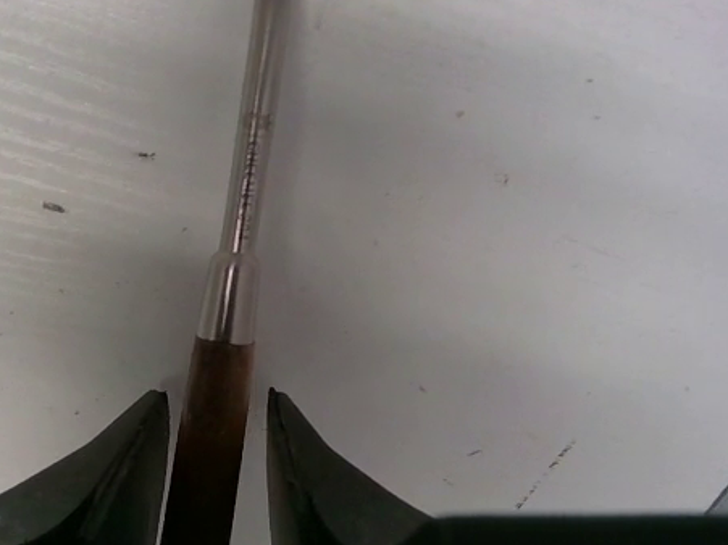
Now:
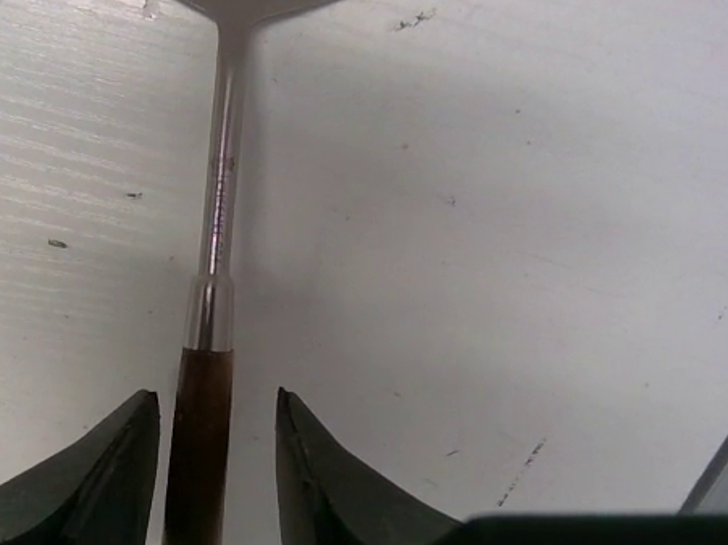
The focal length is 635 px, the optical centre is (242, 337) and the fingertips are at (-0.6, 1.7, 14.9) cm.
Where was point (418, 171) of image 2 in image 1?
[472, 144]
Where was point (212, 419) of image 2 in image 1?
[228, 422]
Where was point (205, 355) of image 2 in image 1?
[224, 348]
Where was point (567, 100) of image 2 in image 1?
[646, 70]
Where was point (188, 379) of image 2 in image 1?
[201, 375]
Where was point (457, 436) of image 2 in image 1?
[481, 435]
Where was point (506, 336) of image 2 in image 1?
[545, 330]
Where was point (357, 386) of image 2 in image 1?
[382, 382]
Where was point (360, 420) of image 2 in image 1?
[381, 418]
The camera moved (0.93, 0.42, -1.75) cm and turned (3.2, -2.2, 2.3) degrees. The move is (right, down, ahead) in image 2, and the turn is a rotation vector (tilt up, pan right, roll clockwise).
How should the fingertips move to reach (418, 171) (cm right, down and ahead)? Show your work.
In image 1: (472, 144)
Lens distortion: small
Without the rotation = (472, 144) rotated by (-3.2, 2.2, -2.3) degrees = (489, 170)
Parallax in x = 489 - 418 = 71 px
Pixels from centre = 489 - 242 = 247 px
Depth = (focal length * move right - pixels from centre * move ahead) / parallax = (635 * 0.93 - 247 * (-1.75)) / 71 = (590.55 - (-432.25)) / 71 = 1022.8 / 71 = 14.4 cm
Right of the camera = (x - centre x) * depth / focal length = (418 - 242) * 14.4 / 635 = 4.0 cm
Down from the camera = (y - centre y) * depth / focal length = (171 - 337) * 14.4 / 635 = -3.8 cm
Offset = (right, down, depth) - fingertips = (4.0, -3.8, 14.4) - (-0.6, 1.7, 14.9) = (4.6, -5.5, -0.5) cm
If I closed now, would that point be between the fingertips? no
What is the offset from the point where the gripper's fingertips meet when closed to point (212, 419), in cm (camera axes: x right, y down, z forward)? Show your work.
In image 1: (228, 422)
Lens distortion: small
Without the rotation = (228, 422) rotated by (-3.2, 2.2, -2.3) degrees = (257, 458)
Parallax in x = 257 - 212 = 45 px
Pixels from centre = 257 - 242 = 15 px
Depth = (focal length * move right - pixels from centre * move ahead) / parallax = (635 * 0.93 - 15 * (-1.75)) / 45 = (590.55 - (-26.25)) / 45 = 616.8 / 45 = 13.7 cm
Right of the camera = (x - centre x) * depth / focal length = (212 - 242) * 13.7 / 635 = -0.6 cm
Down from the camera = (y - centre y) * depth / focal length = (419 - 337) * 13.7 / 635 = 1.8 cm
Offset = (right, down, depth) - fingertips = (-0.6, 1.8, 13.7) - (-0.6, 1.7, 14.9) = (0.0, 0.1, -1.2) cm
If I closed now, would that point be between the fingertips? yes
